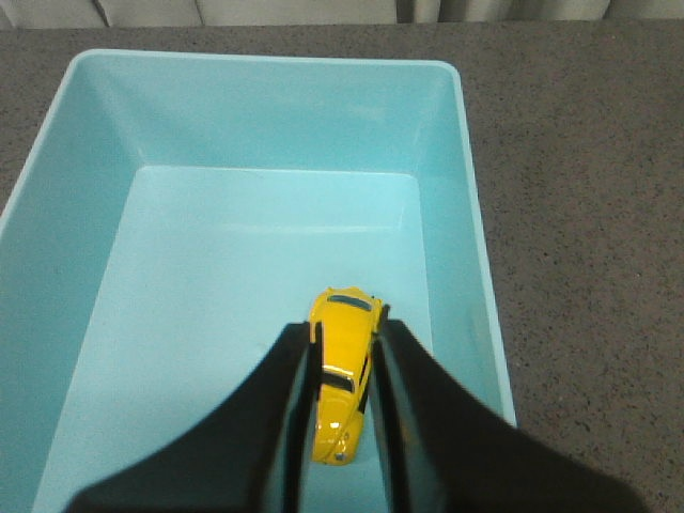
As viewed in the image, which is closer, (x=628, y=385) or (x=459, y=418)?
(x=459, y=418)

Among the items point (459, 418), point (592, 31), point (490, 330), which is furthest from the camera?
point (592, 31)

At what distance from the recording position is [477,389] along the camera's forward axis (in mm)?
246

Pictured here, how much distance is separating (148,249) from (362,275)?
150mm

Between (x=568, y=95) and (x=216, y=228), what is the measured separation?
12.87 inches

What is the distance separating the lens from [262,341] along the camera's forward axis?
1.082 ft

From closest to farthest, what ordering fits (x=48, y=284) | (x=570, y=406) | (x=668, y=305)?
(x=48, y=284)
(x=570, y=406)
(x=668, y=305)

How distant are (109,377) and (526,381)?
0.824 feet

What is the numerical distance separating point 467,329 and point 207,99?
221mm

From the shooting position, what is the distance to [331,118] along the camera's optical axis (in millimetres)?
362

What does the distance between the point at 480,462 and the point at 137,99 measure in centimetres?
34.4

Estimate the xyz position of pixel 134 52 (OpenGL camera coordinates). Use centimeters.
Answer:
(-12.9, 11.1, -32.7)

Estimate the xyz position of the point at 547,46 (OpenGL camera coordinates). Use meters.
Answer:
(0.196, 0.178, -0.505)

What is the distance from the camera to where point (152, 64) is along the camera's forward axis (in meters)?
0.328

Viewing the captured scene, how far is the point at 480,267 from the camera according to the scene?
25.5 cm

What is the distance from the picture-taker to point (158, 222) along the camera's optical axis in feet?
1.236

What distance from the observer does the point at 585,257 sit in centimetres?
37.5

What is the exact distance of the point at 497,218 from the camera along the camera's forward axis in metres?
0.392

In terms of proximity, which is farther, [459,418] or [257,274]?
[257,274]

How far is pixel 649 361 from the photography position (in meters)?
0.332

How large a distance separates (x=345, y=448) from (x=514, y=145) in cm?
29.3

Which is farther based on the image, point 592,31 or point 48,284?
point 592,31

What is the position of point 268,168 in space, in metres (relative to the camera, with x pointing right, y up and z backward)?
(-0.057, 0.050, -0.406)
